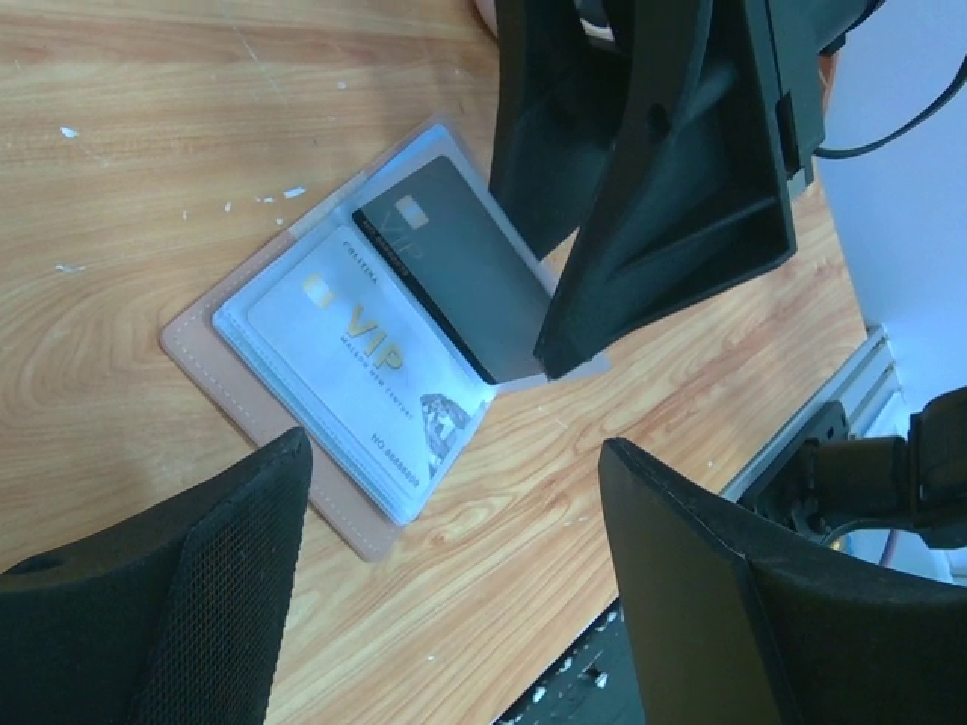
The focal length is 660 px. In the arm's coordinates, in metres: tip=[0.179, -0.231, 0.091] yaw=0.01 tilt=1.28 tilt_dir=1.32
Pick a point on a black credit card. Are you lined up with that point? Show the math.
Black credit card: at (428, 225)
Where the gripper would land if lowered vertically: (287, 483)
Error right in the image: about 0.036 m
Error up in the image: about 0.099 m
Image right, in the arm's axes = (cos(yaw), sin(yaw)) = (cos(0.01), sin(0.01)) = (1.000, 0.010)
Image up, in the arm's axes = (-sin(yaw), cos(yaw)) = (-0.010, 1.000)
Move = error right * image right + error up * image up = 0.036 * (1.000, 0.010) + 0.099 * (-0.010, 1.000) = (0.035, 0.099) m
Goal = tip + move = (0.179, -0.231) + (0.035, 0.099) = (0.214, -0.132) m
Distance to move = sqrt(0.035^2 + 0.099^2) = 0.105 m
Lined up (within 0.02 m)? 0.105 >= 0.02, so no
